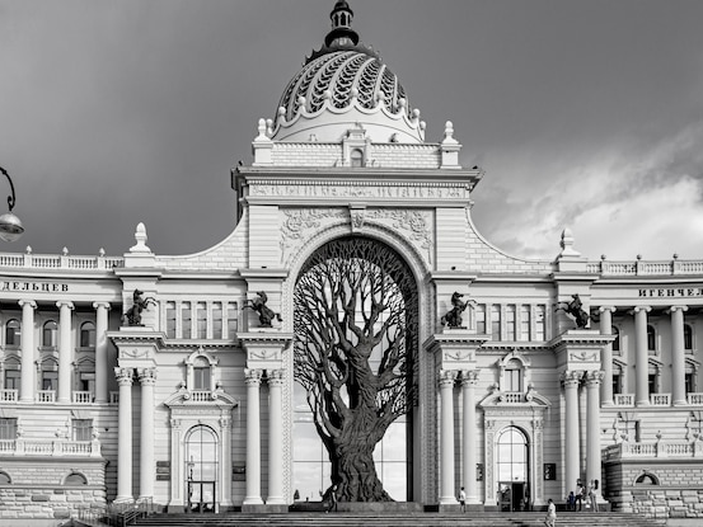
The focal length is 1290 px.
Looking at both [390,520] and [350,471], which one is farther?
[350,471]

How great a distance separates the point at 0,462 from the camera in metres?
62.9

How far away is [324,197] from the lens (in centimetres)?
6906

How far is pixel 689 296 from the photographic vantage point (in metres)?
70.7

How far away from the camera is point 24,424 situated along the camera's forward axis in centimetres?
6652

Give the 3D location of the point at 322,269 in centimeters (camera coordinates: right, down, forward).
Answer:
(-158, 34, 6994)

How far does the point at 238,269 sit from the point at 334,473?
11825mm

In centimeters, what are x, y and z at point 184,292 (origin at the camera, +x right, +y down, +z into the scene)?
(-880, 155, 6845)

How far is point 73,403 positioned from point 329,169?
716 inches

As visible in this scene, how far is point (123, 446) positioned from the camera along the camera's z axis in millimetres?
65142

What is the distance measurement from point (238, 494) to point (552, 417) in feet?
55.5

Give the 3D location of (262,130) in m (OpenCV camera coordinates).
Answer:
(-4.84, -7.26, 70.44)

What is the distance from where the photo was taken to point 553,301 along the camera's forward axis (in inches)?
2736

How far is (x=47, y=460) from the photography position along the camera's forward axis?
63.4m

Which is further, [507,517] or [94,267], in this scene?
[94,267]

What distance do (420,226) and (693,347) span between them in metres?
17.1

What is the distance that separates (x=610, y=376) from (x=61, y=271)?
30.2 metres

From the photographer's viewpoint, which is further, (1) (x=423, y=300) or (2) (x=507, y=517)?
(1) (x=423, y=300)

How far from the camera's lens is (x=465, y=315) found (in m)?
68.6

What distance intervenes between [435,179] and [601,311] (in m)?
11.8

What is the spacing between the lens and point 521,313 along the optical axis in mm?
69362
